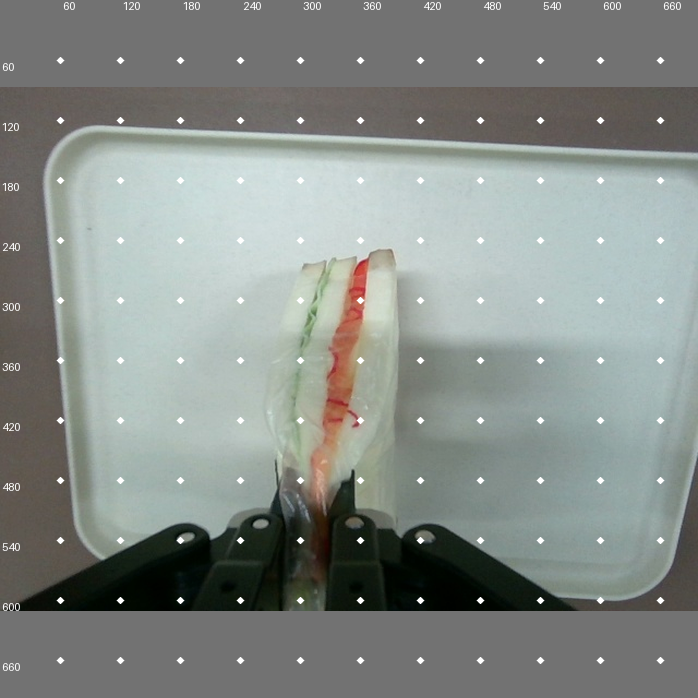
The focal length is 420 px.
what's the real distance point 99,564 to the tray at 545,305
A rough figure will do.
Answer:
24 cm.
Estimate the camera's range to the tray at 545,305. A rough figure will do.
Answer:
24 cm.
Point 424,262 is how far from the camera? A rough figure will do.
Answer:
24 cm.
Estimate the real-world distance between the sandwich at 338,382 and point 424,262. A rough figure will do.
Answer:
12 cm.
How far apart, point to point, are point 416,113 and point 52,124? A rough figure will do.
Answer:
20 cm.
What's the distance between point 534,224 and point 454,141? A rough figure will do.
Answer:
6 cm.
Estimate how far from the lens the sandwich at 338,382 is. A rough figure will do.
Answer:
15 cm.
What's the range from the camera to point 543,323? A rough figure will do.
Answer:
25 cm.
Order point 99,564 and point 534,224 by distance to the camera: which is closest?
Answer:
Point 99,564.
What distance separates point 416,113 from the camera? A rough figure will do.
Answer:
23 cm.
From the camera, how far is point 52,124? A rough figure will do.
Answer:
24 cm.
